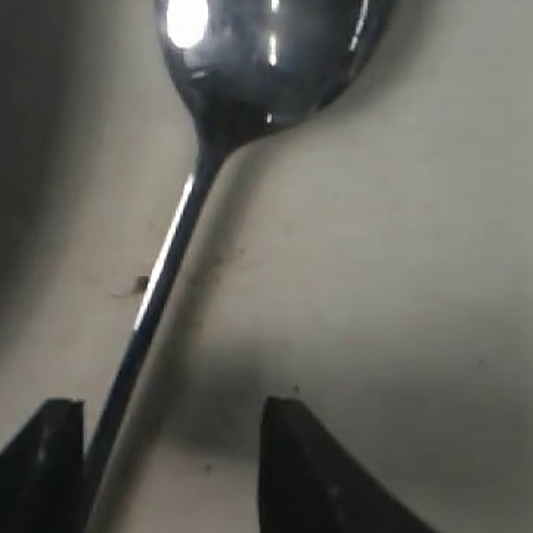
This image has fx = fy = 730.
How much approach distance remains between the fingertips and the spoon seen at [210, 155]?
1.5 cm
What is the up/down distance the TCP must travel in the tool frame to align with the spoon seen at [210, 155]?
up by 4.6 cm
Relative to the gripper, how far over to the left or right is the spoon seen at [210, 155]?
right by 0.6 cm
